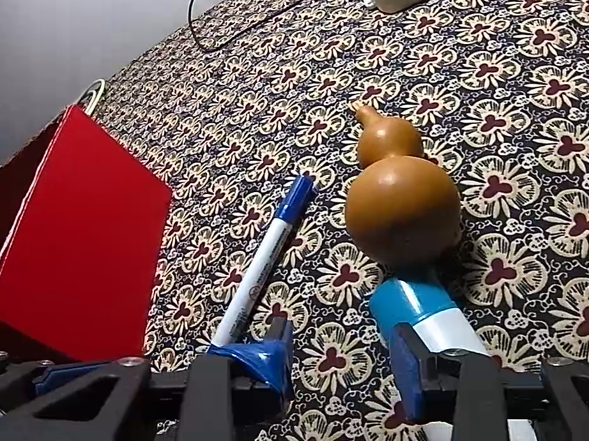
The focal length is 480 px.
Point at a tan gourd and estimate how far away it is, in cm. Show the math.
Pixel: (404, 202)
Endpoints: (352, 183), (457, 193)
Size in the image = sqrt((457 - 352)**2 + (193 - 183)**2) = 105 px
Real size ~ 5.1 cm
Depth = focal length * real size / size in the image = 480 * 5.1 / 105 = 23.3 cm
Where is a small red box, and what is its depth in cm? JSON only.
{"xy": [43, 265], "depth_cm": 26.3}
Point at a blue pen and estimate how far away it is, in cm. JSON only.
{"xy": [290, 210], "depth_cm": 30.5}
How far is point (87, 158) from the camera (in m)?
0.33
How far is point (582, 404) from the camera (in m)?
0.07
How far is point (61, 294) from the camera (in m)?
0.27
